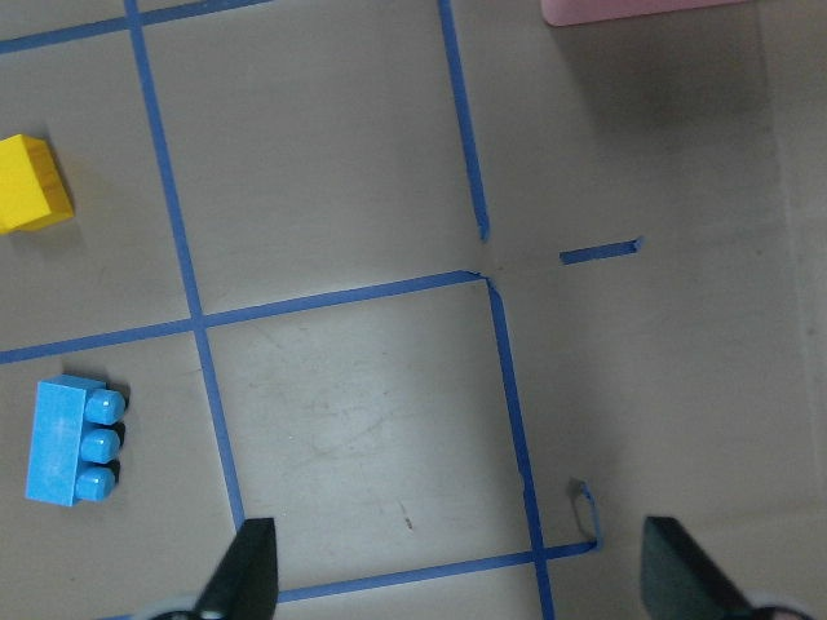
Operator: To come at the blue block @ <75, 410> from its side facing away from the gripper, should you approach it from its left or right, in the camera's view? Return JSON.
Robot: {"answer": "left"}
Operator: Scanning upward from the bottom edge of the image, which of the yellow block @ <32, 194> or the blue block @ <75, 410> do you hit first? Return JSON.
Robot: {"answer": "the blue block"}
